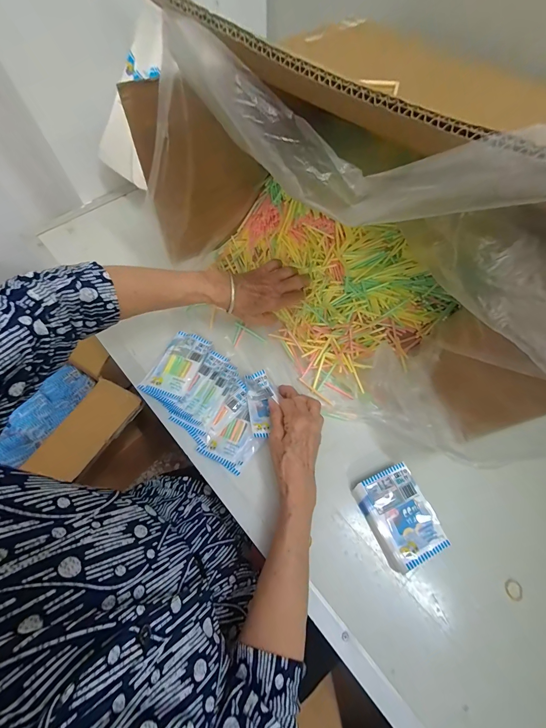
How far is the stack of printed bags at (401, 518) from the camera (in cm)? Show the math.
Endpoints: (376, 472), (424, 563)
True span ≈ 13.0 cm
Apparent span = √((424 - 376)² + (563 - 472)²) = 103 px
Focal length ≈ 300 px
Depth = focal length · true span / apparent span = 300 · 13.0 / 103 = 37.9 cm
